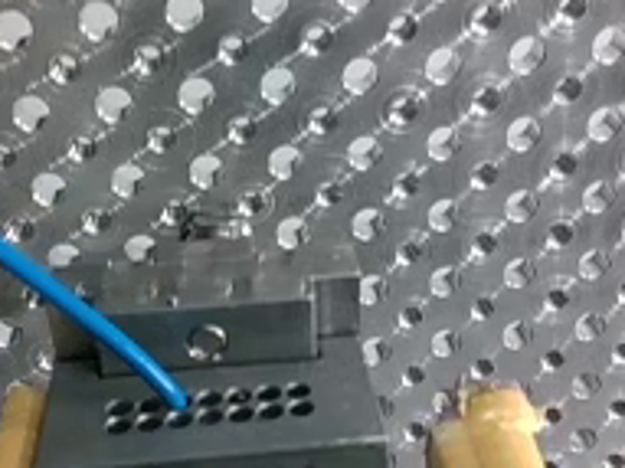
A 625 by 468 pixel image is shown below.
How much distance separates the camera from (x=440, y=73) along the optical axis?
24.2 centimetres

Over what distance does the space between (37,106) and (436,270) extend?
0.112m

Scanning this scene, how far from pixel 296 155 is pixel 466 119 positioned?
4.3 centimetres

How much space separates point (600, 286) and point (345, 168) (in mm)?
80

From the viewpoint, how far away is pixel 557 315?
0.909ft

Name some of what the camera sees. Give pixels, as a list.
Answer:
- grey block (214, 433)

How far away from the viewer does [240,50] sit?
23.6cm

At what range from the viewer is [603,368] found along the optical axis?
287 mm

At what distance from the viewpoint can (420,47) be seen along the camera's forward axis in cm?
23.9

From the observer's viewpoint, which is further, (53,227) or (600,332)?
(600,332)

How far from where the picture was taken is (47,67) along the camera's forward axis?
0.230 m

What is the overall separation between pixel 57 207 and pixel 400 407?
0.372ft

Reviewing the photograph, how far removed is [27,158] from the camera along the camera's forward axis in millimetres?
240

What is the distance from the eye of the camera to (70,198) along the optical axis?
0.245 m

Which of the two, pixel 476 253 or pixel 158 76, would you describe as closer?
pixel 158 76

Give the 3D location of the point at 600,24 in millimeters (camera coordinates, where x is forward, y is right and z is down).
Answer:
(242, 68, -50)

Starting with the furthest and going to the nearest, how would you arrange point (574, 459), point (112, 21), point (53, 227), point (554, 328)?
point (574, 459) > point (554, 328) > point (53, 227) > point (112, 21)

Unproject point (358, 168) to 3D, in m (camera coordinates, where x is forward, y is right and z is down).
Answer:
(0.251, 0.012, -0.016)
